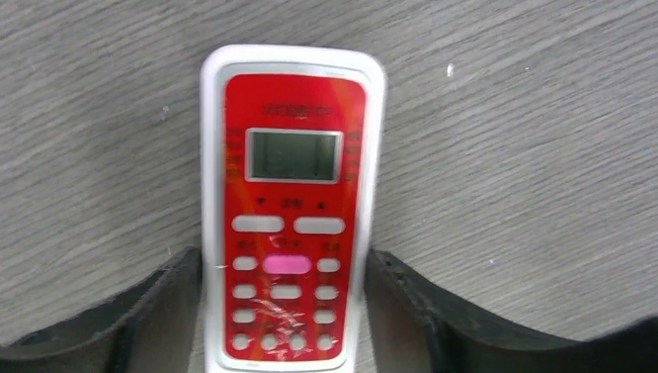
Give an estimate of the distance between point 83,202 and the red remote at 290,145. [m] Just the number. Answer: 0.076
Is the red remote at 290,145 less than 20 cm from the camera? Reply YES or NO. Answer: YES
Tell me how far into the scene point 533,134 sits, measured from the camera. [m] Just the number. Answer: 0.154
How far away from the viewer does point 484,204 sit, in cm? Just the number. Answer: 15.9
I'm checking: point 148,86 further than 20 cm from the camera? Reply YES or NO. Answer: NO
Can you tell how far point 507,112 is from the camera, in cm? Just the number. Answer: 15.1
